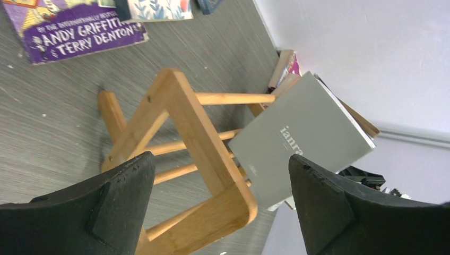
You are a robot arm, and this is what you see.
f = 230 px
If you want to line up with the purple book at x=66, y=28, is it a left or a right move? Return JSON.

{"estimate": "left"}

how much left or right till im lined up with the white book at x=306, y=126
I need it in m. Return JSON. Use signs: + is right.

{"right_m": 0.136}

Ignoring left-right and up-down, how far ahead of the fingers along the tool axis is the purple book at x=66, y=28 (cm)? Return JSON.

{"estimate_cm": 15.0}

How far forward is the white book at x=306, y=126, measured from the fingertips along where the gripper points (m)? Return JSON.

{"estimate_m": 0.161}

